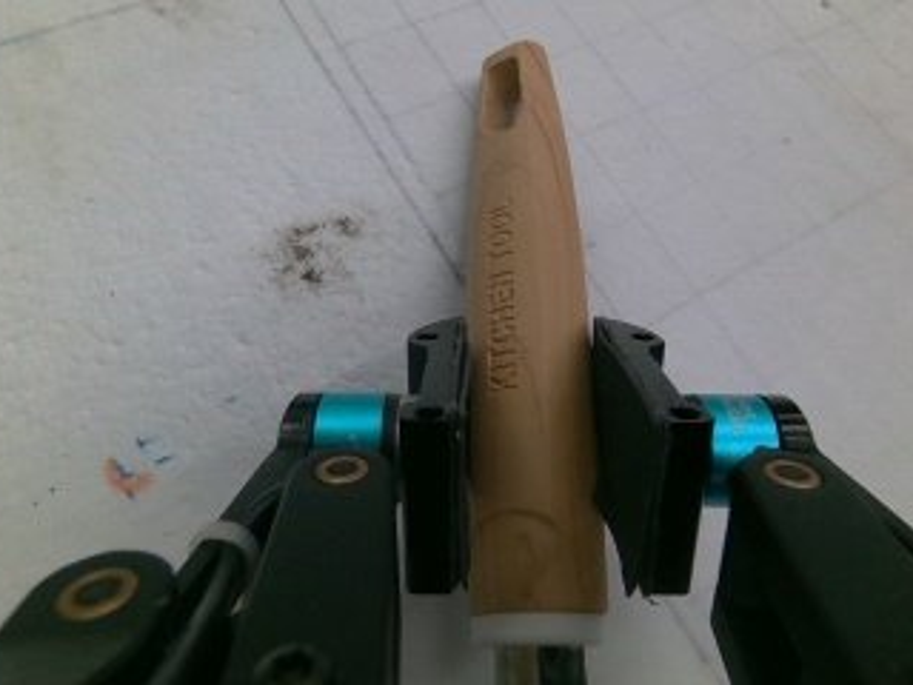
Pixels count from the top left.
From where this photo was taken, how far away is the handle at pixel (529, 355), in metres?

About 0.093 m

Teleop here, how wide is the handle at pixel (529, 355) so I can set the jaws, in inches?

About 0.7 in

